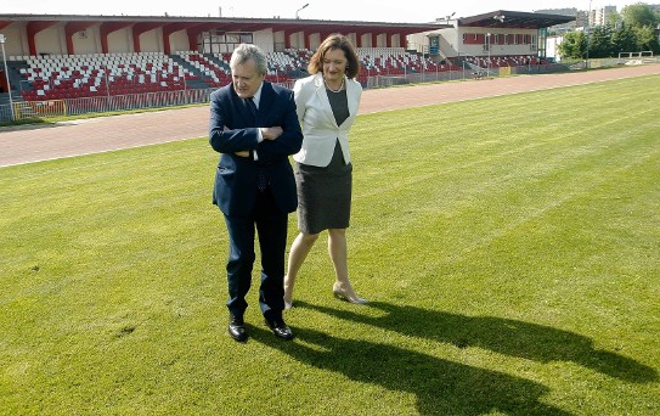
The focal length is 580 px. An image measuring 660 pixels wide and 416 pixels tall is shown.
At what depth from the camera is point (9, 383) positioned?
3.45 m

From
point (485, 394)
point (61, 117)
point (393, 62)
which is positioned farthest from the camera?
point (393, 62)

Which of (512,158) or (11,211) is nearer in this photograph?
(11,211)

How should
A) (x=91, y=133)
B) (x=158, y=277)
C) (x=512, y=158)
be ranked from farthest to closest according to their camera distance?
1. (x=91, y=133)
2. (x=512, y=158)
3. (x=158, y=277)

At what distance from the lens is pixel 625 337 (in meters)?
3.75

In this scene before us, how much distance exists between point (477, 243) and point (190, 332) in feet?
9.64

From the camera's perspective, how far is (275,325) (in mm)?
4013

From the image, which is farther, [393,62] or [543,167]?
[393,62]

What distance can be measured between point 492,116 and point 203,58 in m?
29.6

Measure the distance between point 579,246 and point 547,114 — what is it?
12.6 metres

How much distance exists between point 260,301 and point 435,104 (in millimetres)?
21245

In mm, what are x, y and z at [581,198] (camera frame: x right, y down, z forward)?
(3135, -114, 7239)

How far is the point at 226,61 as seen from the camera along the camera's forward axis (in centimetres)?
4321

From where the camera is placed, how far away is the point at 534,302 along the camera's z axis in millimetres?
4331

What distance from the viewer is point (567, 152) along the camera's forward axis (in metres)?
10.5

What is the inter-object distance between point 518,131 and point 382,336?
423 inches

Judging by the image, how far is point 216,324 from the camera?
13.7ft

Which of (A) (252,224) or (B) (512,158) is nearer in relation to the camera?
(A) (252,224)

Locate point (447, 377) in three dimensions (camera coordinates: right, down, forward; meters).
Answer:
(0.68, 0.98, 3.35)

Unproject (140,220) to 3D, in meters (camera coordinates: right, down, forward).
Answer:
(-2.28, 0.15, 7.03)

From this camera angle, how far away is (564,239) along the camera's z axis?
18.8ft

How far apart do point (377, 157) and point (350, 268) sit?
6.00 meters

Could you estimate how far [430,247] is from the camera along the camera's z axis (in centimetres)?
560
